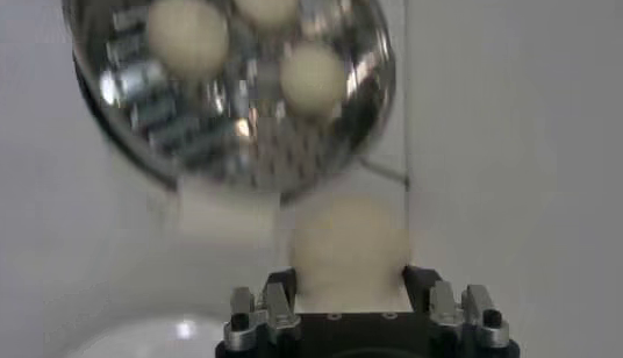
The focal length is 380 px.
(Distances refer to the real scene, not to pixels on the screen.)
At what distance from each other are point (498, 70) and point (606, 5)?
5.51 inches

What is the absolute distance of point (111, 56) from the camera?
14.28 inches

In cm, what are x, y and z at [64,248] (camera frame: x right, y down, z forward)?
(-27.7, 7.8, 44.3)

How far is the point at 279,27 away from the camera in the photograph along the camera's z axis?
16.94 inches

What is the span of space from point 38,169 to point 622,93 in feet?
2.08

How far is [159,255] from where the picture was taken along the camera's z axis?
18.84 inches

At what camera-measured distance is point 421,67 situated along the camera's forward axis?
678 mm

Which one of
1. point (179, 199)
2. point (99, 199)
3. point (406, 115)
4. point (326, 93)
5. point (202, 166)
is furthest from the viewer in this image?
point (406, 115)

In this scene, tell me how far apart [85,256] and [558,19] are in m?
0.63

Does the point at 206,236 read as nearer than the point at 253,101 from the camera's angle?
Yes

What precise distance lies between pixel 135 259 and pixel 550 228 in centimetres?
48.1

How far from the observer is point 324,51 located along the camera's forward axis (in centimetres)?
42.5

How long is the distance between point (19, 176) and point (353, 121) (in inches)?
14.81

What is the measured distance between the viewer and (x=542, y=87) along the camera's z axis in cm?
45.1

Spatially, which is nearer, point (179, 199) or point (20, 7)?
point (179, 199)

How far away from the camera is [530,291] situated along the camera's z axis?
41.3 centimetres

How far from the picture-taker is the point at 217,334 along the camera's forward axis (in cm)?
46.9

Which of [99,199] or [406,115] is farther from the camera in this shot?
[406,115]

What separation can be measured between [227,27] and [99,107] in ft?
0.50

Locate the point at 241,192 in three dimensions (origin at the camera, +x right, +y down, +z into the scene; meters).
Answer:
(-0.059, 0.011, 0.328)

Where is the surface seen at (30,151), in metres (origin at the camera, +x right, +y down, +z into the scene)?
(-0.317, -0.031, 0.452)

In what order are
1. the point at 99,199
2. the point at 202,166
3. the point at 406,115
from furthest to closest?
1. the point at 406,115
2. the point at 99,199
3. the point at 202,166

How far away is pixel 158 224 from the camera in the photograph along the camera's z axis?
48.6 centimetres
